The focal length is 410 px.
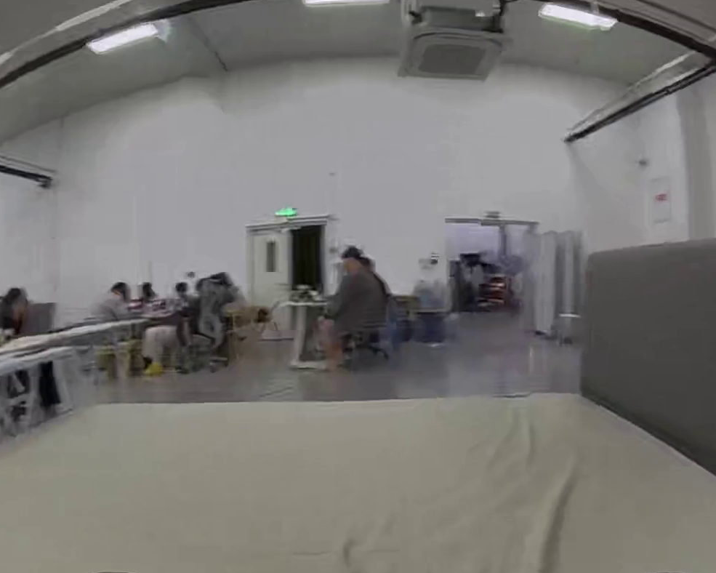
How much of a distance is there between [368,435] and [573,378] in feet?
12.011

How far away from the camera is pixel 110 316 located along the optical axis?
4403mm

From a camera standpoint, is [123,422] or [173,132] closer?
[123,422]

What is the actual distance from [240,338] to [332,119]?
4246mm

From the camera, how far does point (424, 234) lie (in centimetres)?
730.5

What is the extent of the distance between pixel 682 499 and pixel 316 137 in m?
7.622

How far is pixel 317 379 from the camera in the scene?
164.15 inches

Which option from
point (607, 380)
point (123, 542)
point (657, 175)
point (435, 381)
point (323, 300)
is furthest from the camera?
point (657, 175)

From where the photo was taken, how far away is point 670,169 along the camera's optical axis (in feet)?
20.455

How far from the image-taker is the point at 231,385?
396.3 cm

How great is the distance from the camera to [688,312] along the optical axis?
2.470ft

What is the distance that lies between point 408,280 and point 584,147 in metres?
4.472

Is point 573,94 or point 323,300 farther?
point 573,94

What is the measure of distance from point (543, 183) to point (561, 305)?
2.486 metres

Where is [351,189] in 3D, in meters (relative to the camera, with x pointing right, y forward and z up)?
(-0.129, 7.332, 1.742)

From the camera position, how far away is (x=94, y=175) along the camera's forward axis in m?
7.393

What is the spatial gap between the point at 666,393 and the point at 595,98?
28.408 feet

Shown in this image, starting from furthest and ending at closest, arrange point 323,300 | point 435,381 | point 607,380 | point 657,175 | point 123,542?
point 657,175 > point 323,300 > point 435,381 > point 607,380 > point 123,542

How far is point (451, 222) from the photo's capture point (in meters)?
7.335

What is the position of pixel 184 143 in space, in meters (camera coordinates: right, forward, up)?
(-3.312, 7.380, 2.857)

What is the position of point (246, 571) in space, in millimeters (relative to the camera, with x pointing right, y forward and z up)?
(-170, 475, -394)

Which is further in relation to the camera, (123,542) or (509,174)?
(509,174)

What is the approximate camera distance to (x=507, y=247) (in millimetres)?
7751
